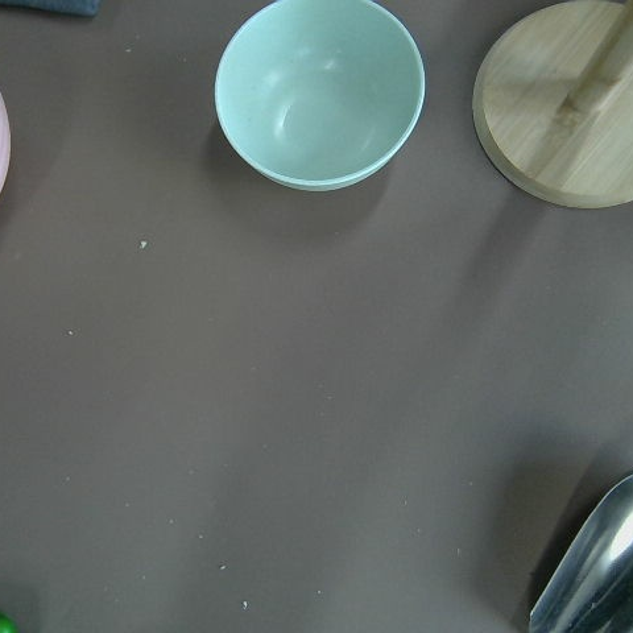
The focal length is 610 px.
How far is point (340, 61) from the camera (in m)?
0.43
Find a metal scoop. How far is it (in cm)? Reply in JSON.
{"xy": [629, 576], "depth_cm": 36.2}
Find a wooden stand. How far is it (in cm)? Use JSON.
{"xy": [588, 92], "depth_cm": 39.4}
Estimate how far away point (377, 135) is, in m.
0.42
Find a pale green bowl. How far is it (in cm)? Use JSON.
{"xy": [322, 79], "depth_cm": 43.9}
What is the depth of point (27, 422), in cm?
43.3
